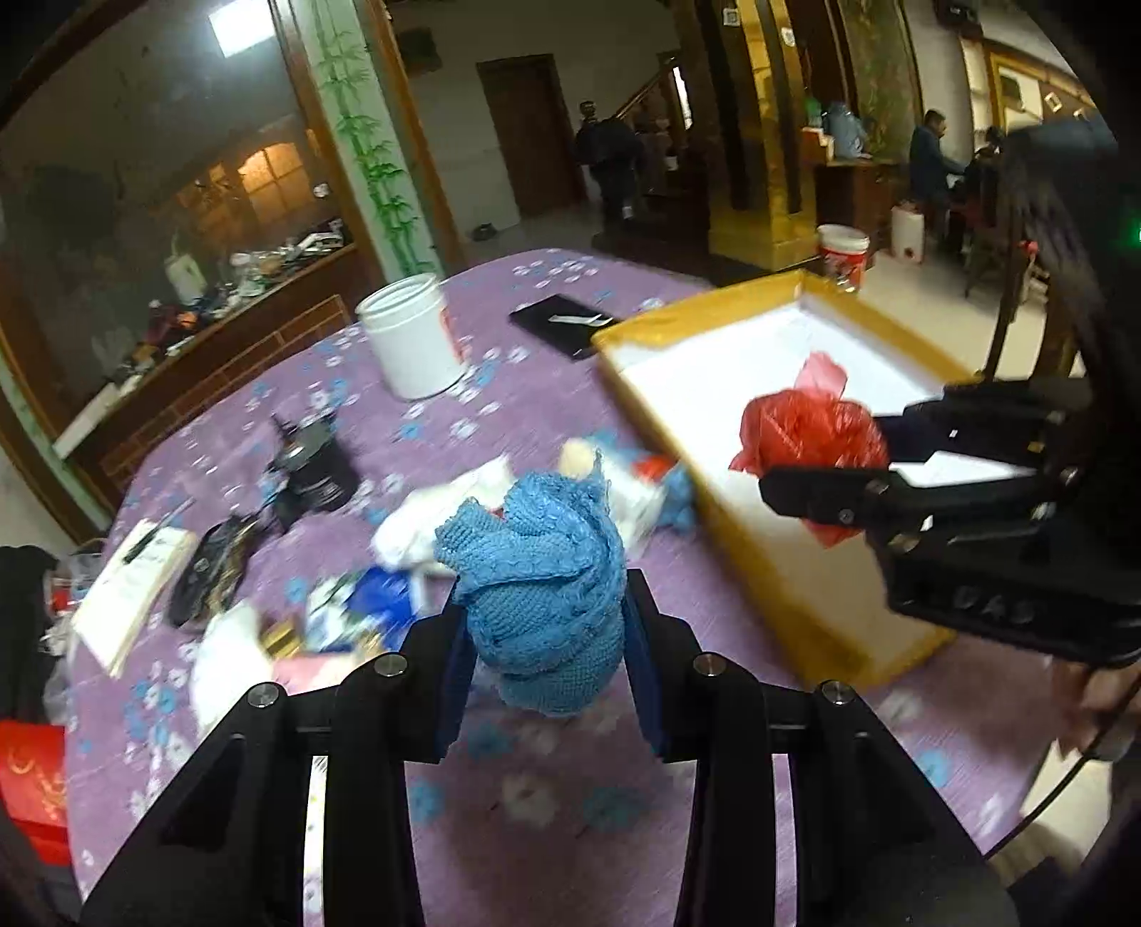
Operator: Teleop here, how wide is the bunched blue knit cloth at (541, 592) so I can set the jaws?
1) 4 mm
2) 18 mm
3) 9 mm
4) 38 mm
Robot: 4
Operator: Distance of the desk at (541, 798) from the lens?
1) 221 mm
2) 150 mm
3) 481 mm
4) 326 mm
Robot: 2
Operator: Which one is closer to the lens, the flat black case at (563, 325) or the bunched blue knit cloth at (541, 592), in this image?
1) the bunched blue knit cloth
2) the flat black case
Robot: 1
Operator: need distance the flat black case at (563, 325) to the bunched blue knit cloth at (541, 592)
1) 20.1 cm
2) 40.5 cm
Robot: 2
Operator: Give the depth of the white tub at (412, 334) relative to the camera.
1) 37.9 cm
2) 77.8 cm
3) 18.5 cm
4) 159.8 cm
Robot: 1
